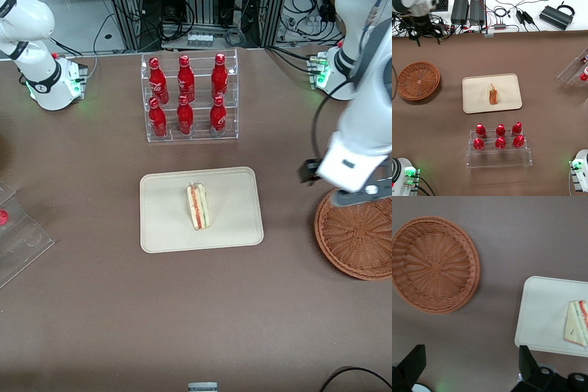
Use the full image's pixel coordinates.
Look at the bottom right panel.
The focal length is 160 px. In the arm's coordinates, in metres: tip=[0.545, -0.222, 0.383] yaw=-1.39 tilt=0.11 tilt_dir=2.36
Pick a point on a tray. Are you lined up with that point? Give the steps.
Tray: pixel (546, 314)
Where the gripper would land: (490, 286)
Offset right in the picture ≈ 0.189 m
Offset up in the picture ≈ -0.099 m
Picture right, in the arm's axes = (cos(yaw), sin(yaw)) = (cos(-1.39), sin(-1.39)) = (0.180, -0.984)
Picture up, in the arm's axes = (-sin(yaw), cos(yaw)) = (0.984, 0.180)
Move = offset right * picture right + offset up * picture up = 0.189 * (0.180, -0.984) + (-0.099) * (0.984, 0.180) = (-0.063, -0.204) m
Goal = tip + move = (0.545, -0.222) + (-0.063, -0.204) = (0.482, -0.426) m
Length of the move = sqrt((-0.063)^2 + (-0.204)^2) = 0.214 m
Lined up (within 0.02 m)? 0.214 >= 0.02, so no
